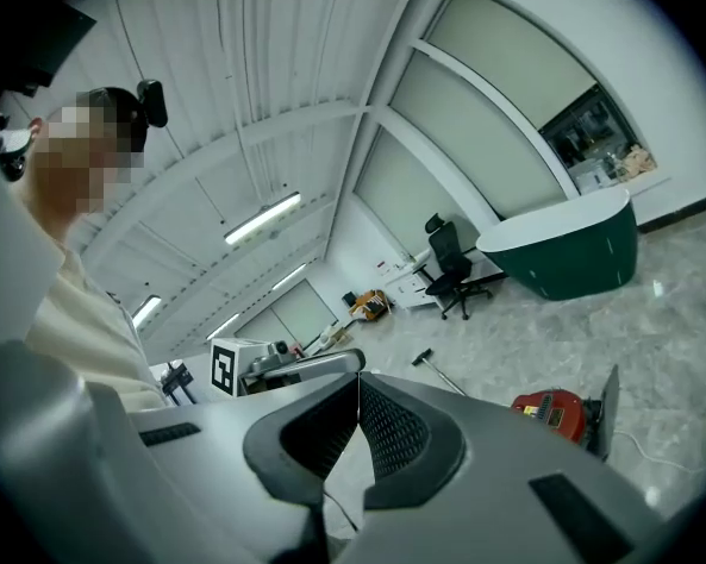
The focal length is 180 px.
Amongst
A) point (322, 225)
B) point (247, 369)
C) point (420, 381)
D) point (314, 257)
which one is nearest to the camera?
point (247, 369)

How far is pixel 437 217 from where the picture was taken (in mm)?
2128

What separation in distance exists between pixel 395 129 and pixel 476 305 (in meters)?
2.33

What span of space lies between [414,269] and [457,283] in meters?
0.61

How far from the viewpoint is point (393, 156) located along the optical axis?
7.439 ft

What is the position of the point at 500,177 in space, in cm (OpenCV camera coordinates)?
(151.0, -108.6, 139.4)

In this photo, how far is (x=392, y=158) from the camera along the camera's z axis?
2311 millimetres

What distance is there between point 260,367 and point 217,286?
414.8 cm

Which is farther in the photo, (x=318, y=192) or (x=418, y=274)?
(x=318, y=192)

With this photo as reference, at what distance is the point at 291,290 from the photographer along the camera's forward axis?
218.87 inches

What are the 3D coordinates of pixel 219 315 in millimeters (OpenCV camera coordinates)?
(-3705, 922, 4308)

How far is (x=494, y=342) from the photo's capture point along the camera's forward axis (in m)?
1.20

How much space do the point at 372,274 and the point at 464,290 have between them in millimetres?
2746

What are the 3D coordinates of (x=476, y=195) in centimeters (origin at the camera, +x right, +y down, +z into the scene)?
(137.7, -97.5, 167.1)

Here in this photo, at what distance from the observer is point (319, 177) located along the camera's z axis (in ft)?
9.19

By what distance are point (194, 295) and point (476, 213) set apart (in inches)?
171.58

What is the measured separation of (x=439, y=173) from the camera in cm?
177.6

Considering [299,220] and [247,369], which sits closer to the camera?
[247,369]

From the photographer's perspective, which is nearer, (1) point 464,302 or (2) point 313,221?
(1) point 464,302

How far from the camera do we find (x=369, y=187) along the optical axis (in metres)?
3.06

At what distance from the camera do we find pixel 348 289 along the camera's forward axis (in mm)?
5819

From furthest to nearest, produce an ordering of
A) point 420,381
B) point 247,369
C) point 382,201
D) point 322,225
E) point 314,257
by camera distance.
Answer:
1. point 314,257
2. point 322,225
3. point 382,201
4. point 420,381
5. point 247,369

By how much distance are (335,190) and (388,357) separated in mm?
3188
